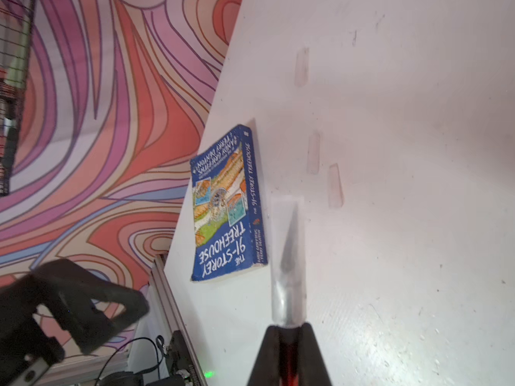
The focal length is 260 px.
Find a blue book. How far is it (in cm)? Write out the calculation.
Pixel: (226, 195)
Endpoints: (215, 143), (229, 272)
Size in pixels = sqrt((229 - 215)^2 + (272 - 143)^2) = 130 px
Actual size ≈ 19.3 cm
Distance from the camera = focal length * actual size / size in pixels = 260 * 19.3 / 130 = 38.6 cm
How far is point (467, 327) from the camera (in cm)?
17.8
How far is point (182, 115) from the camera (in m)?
0.561
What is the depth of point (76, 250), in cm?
53.6
